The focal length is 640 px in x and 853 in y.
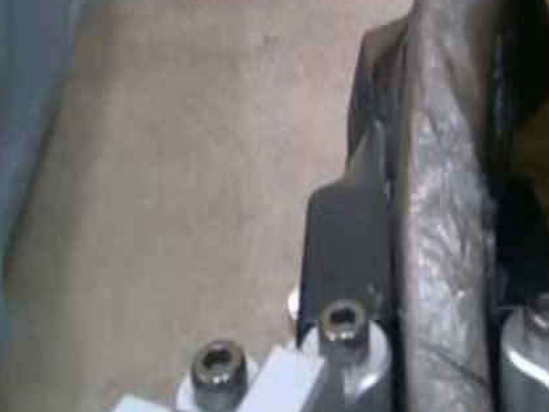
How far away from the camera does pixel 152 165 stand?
2.761 ft

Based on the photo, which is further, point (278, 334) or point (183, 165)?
point (183, 165)

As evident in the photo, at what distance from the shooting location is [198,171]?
2.709ft

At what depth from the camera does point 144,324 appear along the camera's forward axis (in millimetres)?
691

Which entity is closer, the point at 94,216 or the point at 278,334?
the point at 278,334

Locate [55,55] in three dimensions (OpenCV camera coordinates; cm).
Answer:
(-25.1, -13.3, 78.0)

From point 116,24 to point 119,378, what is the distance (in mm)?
530

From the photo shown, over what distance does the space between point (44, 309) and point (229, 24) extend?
0.457 metres

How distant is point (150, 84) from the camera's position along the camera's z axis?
37.16 inches

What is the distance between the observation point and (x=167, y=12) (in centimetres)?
105.9

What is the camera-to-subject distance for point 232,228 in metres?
0.759

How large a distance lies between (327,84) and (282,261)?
25.9 cm

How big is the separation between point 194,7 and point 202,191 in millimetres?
351

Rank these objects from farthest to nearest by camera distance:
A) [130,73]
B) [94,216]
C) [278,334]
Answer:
[130,73] > [94,216] > [278,334]

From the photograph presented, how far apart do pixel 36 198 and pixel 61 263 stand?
0.344 ft

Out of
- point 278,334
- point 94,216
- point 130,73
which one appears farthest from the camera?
point 130,73

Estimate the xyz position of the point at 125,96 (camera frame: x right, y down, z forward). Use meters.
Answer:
(-0.204, -0.116, 0.932)

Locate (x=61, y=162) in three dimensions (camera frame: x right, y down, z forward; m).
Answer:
(-0.268, -0.043, 0.863)

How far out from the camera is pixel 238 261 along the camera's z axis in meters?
0.727

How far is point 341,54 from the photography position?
0.943 m

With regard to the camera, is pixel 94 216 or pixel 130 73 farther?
pixel 130 73

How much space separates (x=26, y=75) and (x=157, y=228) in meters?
0.189

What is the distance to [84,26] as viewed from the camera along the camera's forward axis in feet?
3.456
